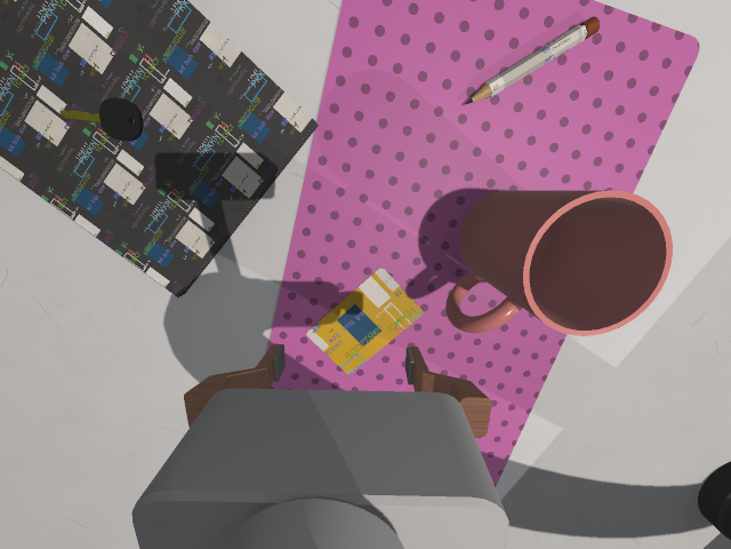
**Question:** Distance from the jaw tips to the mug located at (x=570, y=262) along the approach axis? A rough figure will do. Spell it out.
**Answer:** Seven centimetres.

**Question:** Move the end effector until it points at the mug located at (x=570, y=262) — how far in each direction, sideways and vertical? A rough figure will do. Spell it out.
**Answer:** Right fifteen centimetres; up three centimetres.

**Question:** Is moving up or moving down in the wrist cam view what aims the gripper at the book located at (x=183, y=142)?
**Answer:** Up.

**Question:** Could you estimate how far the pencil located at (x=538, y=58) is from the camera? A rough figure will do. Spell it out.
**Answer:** Twenty-one centimetres.

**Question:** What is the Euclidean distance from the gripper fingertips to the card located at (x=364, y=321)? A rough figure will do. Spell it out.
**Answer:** Ten centimetres.

